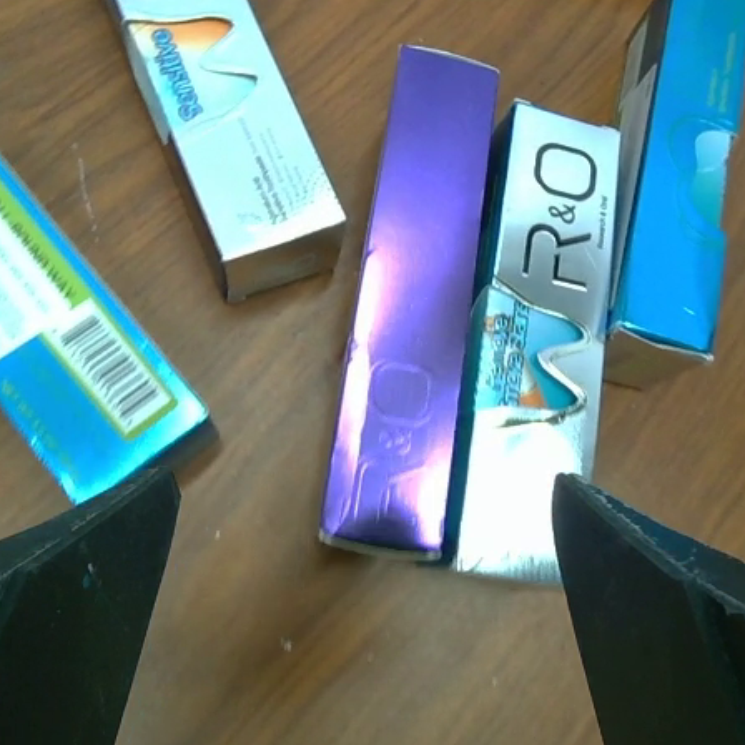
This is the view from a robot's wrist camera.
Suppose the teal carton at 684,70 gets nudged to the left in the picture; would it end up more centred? yes
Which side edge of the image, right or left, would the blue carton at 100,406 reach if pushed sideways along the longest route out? right
